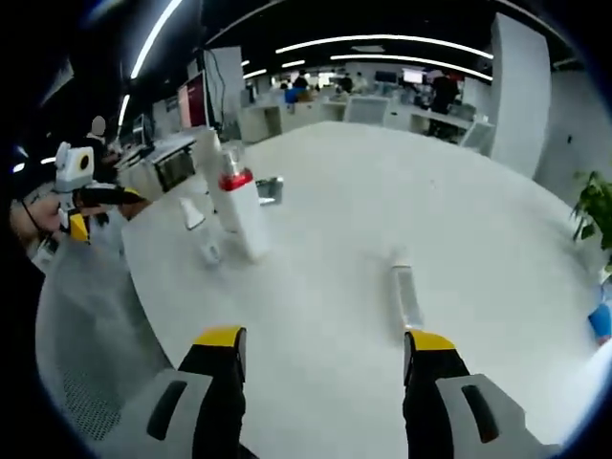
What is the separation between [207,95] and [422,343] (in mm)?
861

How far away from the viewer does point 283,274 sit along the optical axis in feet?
0.864

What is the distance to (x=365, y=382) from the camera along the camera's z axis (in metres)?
0.155

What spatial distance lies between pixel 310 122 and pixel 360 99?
4.045ft

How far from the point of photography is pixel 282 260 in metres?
0.282

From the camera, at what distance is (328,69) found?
12.828 feet

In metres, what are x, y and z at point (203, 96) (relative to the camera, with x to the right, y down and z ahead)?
(-0.412, -0.512, 0.505)

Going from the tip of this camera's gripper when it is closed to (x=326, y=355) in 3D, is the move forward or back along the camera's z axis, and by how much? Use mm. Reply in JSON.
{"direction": "forward", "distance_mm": 54}

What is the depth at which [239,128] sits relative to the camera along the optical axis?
131.60 inches

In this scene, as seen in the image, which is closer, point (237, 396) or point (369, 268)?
point (237, 396)

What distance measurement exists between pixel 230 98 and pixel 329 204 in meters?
4.266

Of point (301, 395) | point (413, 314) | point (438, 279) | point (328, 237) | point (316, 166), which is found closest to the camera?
point (301, 395)

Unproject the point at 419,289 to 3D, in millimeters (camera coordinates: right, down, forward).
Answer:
(130, 65, 229)

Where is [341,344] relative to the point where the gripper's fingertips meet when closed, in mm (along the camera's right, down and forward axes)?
(14, 56, 61)

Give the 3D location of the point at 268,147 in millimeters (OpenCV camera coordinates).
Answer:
(-191, -351, 713)

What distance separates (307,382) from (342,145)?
0.694 metres

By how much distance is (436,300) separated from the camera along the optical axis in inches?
8.39

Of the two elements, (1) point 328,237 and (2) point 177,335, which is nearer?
(2) point 177,335

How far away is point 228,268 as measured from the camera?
27.7 centimetres

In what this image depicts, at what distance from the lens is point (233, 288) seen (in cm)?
24.9

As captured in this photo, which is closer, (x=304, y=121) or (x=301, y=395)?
(x=301, y=395)

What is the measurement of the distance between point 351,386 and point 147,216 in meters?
0.629

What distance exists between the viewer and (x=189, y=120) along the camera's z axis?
634mm

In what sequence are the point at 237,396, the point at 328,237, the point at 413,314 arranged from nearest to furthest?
the point at 237,396 → the point at 413,314 → the point at 328,237

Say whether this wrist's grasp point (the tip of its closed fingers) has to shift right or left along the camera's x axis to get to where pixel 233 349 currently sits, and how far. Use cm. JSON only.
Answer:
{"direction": "left", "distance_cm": 5.0}

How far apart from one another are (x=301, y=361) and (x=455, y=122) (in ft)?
8.570

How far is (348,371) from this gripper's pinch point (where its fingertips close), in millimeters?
87
